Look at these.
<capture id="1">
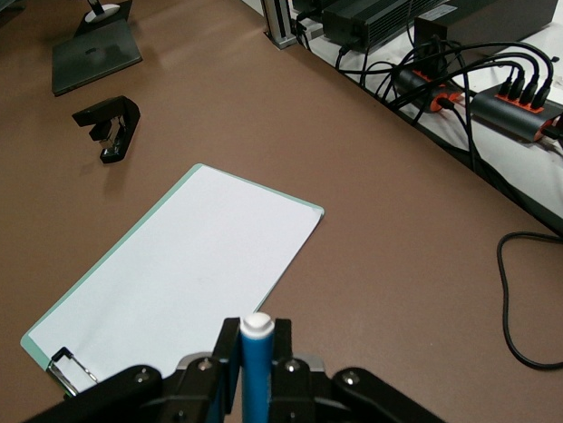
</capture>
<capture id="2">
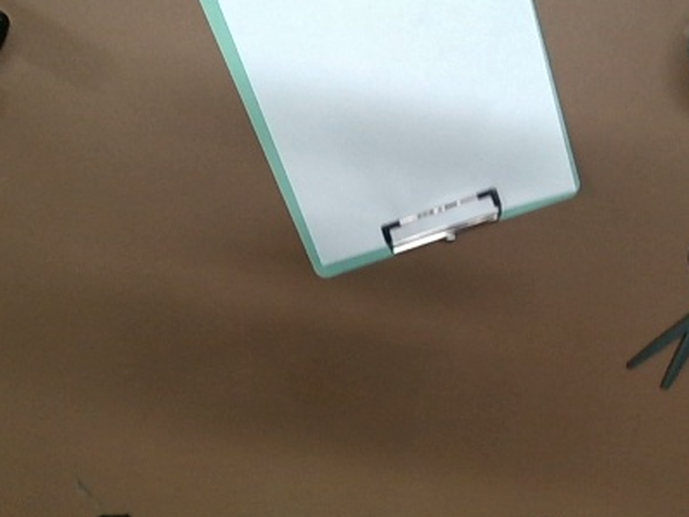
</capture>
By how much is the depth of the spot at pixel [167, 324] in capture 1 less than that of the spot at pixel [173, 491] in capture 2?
28.4 centimetres.
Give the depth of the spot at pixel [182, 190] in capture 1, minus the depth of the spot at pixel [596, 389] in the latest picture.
-7.8 centimetres.
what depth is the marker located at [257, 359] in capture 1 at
~14.1 centimetres.
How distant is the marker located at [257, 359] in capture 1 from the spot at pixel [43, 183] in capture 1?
~58.9 centimetres.
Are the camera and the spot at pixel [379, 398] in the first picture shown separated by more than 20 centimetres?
No.
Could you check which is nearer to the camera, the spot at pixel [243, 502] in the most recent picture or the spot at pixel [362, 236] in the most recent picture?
The spot at pixel [362, 236] in the most recent picture.
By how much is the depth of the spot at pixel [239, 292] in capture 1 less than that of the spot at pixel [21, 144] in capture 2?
17.0 centimetres.
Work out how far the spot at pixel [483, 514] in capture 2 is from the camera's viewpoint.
~62.8 centimetres.
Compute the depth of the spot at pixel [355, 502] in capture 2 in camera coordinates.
~63.5 centimetres.
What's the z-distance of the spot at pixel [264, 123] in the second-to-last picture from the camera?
~55.8 centimetres.
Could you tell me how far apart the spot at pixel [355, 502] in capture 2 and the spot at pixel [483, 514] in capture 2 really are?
~12.4 centimetres.
